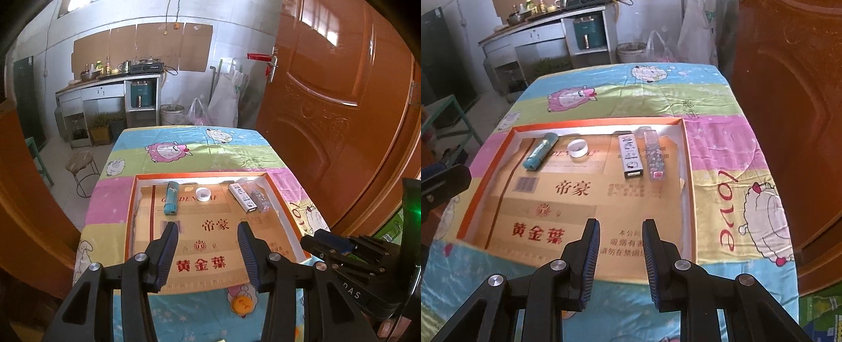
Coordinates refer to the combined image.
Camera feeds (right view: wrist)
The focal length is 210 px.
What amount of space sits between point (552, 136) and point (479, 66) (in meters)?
2.688

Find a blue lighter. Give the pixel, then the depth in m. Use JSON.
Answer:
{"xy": [541, 151], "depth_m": 0.310}

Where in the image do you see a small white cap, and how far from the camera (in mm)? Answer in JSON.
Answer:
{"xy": [577, 147], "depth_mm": 324}

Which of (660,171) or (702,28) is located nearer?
(660,171)

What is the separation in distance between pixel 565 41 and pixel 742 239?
1.939 metres

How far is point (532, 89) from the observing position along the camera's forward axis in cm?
51.7

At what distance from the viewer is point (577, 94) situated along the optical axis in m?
0.451

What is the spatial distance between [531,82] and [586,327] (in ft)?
6.602

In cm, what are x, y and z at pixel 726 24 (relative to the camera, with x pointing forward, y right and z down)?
(109.7, 68.5, -102.3)

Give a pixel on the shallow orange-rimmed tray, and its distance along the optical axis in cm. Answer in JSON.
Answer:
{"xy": [686, 176], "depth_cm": 25.1}

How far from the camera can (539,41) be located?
134.2cm

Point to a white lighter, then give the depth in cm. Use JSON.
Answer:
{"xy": [631, 156], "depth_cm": 28.4}

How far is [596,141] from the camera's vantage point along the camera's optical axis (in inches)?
13.04

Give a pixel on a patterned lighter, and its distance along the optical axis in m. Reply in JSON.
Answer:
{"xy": [654, 155], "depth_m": 0.272}

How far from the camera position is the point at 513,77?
5.494 ft

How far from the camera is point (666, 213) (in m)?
0.240

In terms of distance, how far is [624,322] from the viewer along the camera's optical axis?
0.167 metres

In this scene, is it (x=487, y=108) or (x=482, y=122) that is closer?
(x=482, y=122)

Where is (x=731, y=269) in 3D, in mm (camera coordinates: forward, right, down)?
(190, 109, 106)

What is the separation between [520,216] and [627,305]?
17.8cm

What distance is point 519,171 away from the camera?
296mm

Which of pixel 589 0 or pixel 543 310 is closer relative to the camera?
pixel 543 310

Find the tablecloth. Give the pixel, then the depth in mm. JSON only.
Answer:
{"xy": [721, 148], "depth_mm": 302}
